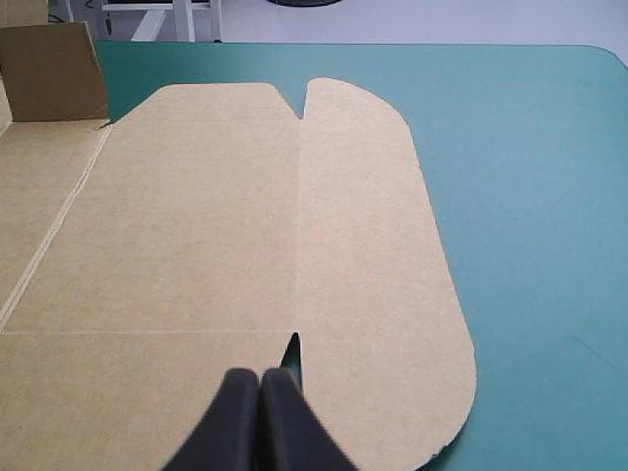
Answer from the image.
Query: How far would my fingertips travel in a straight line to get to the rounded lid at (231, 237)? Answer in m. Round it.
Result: About 0.31 metres
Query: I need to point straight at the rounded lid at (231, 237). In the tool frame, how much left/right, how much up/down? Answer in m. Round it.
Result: Left by 0.02 metres and down by 0.06 metres
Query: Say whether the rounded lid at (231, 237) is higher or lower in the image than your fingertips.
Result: Higher
